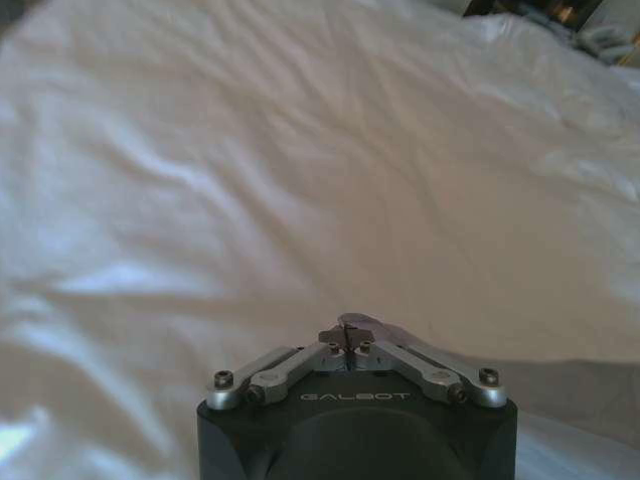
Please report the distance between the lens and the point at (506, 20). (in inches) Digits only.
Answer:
53.8
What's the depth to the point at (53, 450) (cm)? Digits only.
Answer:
20.9
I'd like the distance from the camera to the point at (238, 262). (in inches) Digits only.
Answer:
13.3
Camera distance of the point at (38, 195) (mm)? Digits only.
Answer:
314
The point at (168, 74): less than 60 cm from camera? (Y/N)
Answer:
Y
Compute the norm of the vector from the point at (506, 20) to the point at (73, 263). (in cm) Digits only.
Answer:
156.4
